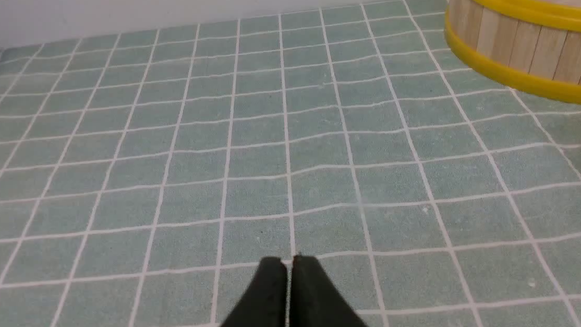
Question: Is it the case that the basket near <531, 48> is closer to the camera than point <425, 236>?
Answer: No.

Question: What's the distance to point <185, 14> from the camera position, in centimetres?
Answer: Close to 54.9 centimetres.

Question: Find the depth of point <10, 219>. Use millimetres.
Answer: Roughly 336 millimetres from the viewpoint.

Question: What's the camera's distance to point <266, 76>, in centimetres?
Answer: Looks like 45.4 centimetres.

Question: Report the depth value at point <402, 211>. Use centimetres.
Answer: Close to 30.4 centimetres.

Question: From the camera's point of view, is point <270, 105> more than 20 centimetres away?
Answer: Yes.

